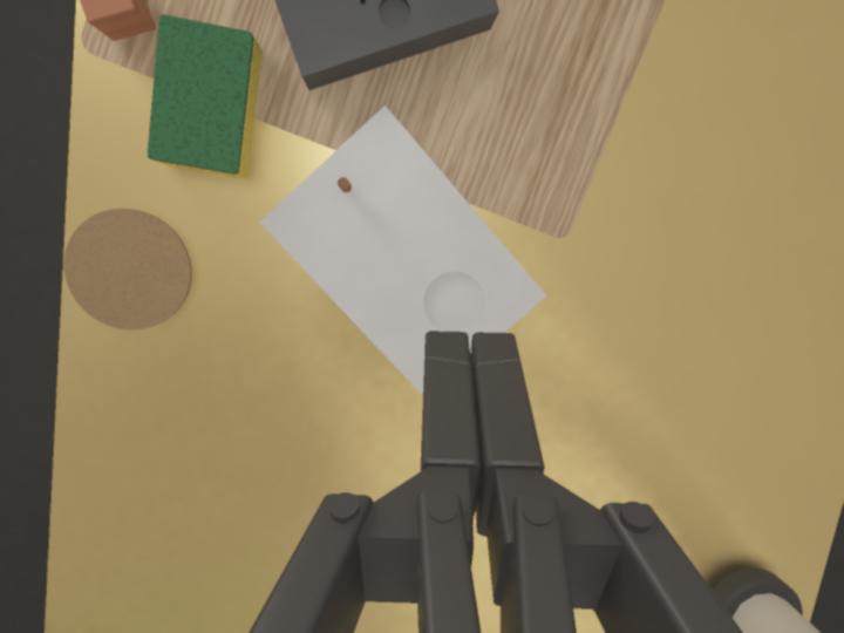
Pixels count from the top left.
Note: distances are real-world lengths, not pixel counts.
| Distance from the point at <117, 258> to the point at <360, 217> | 21 cm |
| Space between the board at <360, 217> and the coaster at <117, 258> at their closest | 7 cm |
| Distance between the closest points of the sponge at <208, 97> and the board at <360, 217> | 3 cm |
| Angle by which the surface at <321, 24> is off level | 0 degrees |
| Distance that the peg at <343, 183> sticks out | 3 cm |
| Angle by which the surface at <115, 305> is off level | 0 degrees |
